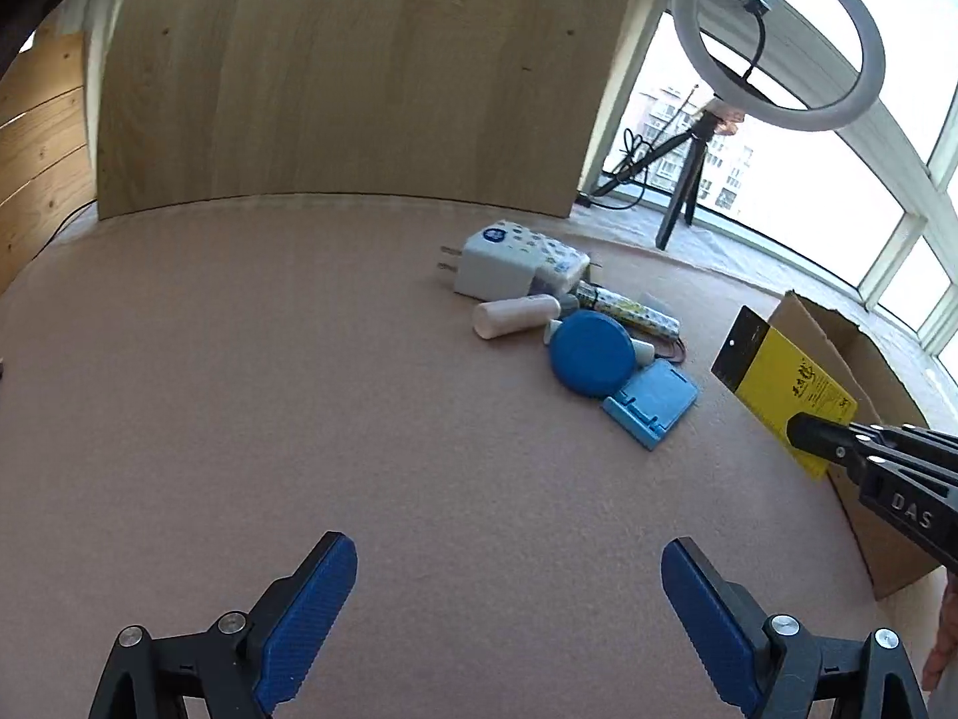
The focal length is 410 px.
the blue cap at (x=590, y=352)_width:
4.6 cm
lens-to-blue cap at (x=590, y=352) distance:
21.2 cm
